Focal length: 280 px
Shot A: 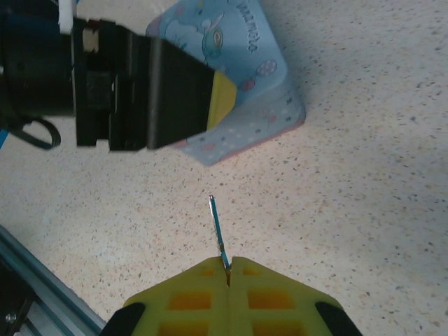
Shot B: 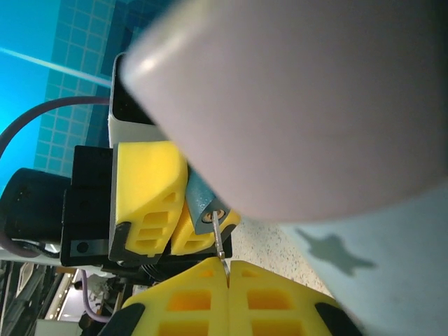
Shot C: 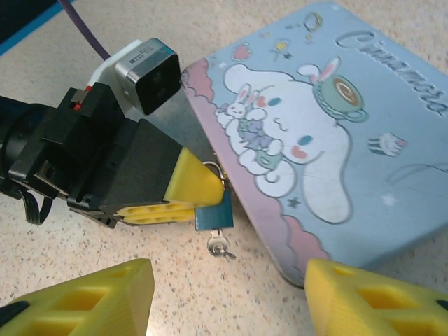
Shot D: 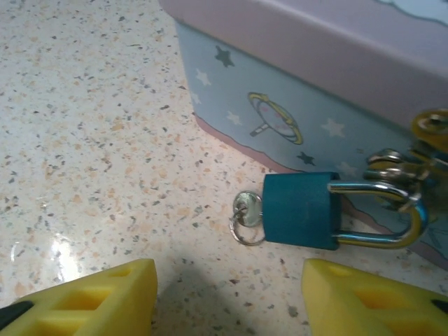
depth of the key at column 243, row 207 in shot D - 11.2 centimetres
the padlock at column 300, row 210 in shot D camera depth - 8.7 centimetres
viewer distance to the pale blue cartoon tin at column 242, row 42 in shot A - 23.6 centimetres
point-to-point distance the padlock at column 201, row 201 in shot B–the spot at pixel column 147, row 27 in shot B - 71.0 centimetres
